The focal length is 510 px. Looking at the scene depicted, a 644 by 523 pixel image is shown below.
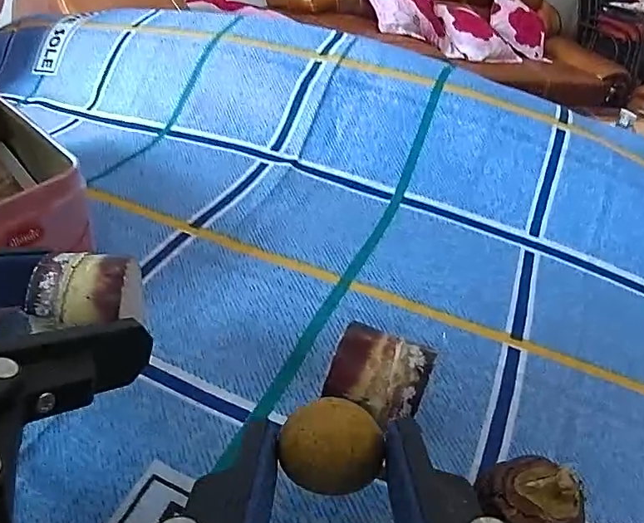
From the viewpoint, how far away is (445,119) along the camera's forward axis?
286 mm

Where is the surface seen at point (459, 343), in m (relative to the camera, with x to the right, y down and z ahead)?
(0.056, 0.033, 0.199)

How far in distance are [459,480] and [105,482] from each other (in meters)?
0.10

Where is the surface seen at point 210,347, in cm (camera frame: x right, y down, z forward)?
(-4.1, 3.1, 18.3)

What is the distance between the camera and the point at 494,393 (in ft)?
0.59

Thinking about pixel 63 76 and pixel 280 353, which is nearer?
pixel 280 353

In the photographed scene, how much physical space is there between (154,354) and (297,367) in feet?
0.17

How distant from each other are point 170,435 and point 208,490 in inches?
2.67

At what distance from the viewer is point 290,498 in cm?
13.9

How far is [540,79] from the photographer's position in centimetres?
227.5

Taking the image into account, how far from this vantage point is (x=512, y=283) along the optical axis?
23.5cm

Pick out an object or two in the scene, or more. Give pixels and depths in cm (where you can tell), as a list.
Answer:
- dark brown water chestnut (529, 501)
- small round brown-yellow fruit (331, 447): 11.2 cm

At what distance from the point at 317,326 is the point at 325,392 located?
5.2 cm

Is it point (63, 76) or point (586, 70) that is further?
point (586, 70)

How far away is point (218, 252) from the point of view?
8.97 inches

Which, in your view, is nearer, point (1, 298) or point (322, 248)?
point (1, 298)

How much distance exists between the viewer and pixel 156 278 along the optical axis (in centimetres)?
20.9

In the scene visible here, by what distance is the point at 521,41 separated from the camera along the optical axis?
251.4cm
